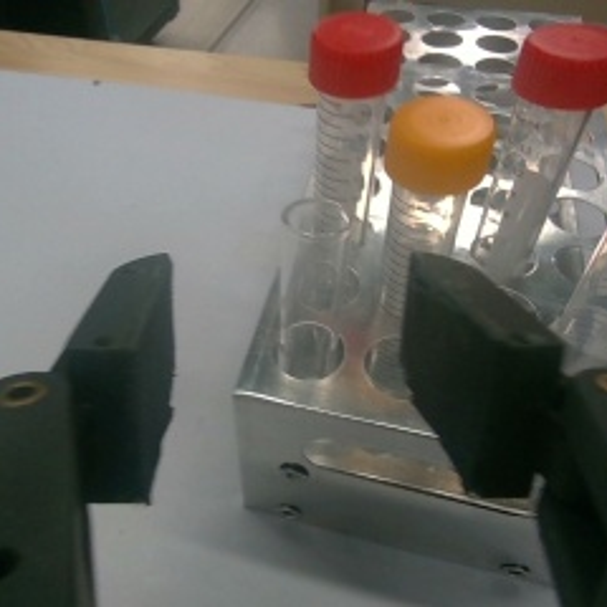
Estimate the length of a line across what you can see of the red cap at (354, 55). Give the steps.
Real size ≈ 2.0 cm
Edges: (309, 55), (400, 55)
Size in pixels = 400 - 309 = 91 px
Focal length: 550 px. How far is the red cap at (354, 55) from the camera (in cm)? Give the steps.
Distance = focal length · real size / size in pixels = 550 · 2.0 / 91 = 12.1 cm
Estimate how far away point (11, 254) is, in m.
0.273
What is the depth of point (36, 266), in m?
0.266
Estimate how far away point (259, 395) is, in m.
0.133
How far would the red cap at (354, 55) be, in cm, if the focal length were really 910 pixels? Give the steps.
Distance = focal length · real size / size in pixels = 910 · 2.0 / 91 = 20.0 cm
